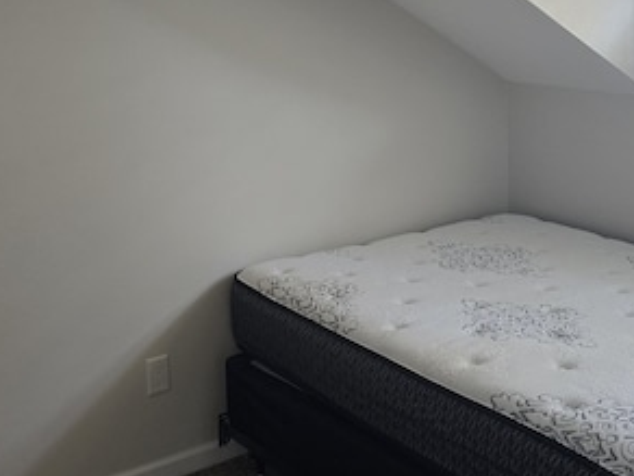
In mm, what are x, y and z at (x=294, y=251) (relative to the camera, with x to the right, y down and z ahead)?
(-70, 37, 2910)

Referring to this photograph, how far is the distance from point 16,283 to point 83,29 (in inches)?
26.9

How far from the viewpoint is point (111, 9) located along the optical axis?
244 cm

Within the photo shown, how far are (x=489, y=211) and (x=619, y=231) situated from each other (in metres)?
0.53

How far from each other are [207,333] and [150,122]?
656 mm

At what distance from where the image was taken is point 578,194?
3.14 m

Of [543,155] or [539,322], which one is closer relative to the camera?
[539,322]

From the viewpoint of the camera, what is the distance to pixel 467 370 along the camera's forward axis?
6.52 ft

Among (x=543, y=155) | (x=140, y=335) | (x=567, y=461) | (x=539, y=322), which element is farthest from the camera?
(x=543, y=155)

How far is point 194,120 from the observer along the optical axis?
2.63 m

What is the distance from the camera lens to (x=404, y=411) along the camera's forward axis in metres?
2.08

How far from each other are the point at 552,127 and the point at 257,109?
109 cm

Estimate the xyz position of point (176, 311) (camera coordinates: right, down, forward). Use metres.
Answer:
(-0.40, 0.21, 2.72)

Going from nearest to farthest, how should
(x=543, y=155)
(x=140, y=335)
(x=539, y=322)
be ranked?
(x=539, y=322)
(x=140, y=335)
(x=543, y=155)

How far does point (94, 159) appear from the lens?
2.50 m

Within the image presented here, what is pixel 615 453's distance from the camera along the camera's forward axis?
5.39 feet

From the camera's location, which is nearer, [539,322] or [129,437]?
[539,322]

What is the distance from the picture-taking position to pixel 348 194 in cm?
300

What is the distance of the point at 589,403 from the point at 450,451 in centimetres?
32

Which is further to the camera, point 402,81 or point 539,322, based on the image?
point 402,81

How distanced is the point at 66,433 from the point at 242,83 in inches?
42.9

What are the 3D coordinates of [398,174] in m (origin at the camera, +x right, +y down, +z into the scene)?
(0.28, -0.21, 3.11)

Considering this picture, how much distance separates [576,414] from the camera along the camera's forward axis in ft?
5.78
